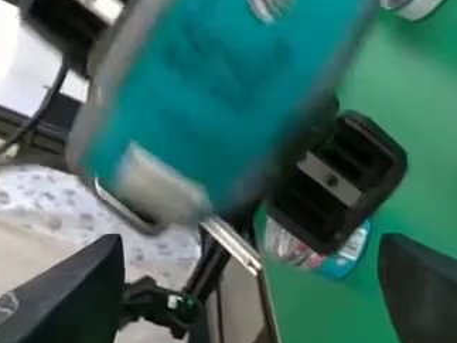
Operator: distance from camera to the can at pixel (221,70)?
(1) 13.6 centimetres (2) 7.9 centimetres
Robot: (2) 7.9 centimetres
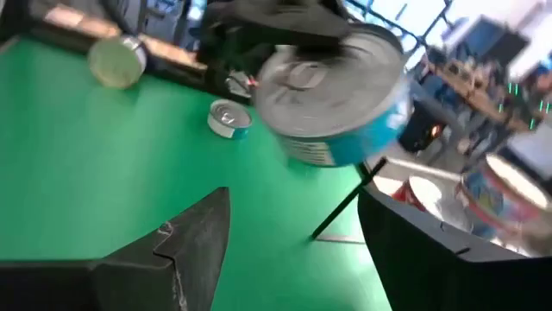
Operator: distance from camera to the can at pixel (332,95)?
(1) 31.5 centimetres (2) 14.6 centimetres
Robot: (2) 14.6 centimetres
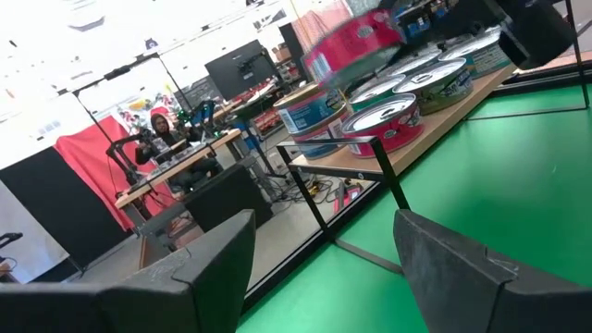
Operator: distance from camera to the red tin at pixel (356,48)?
(1) 6.0 centimetres (2) 22.7 centimetres (3) 43.9 centimetres (4) 11.7 centimetres
Robot: (2) 22.7 centimetres
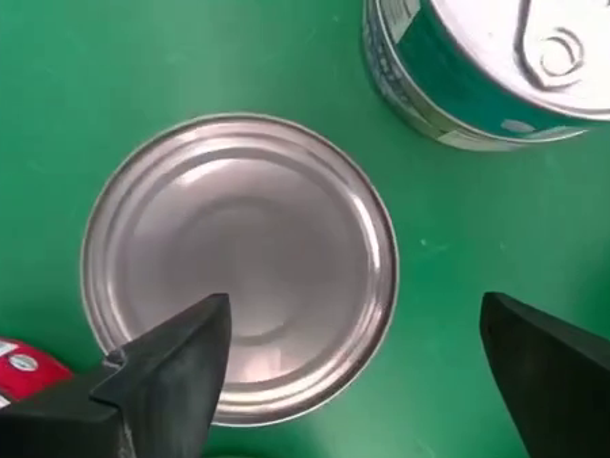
Operator: distance from camera to the plain silver tin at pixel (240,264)?
(1) 13.6 centimetres (2) 6.5 centimetres
Robot: (1) 13.6 centimetres
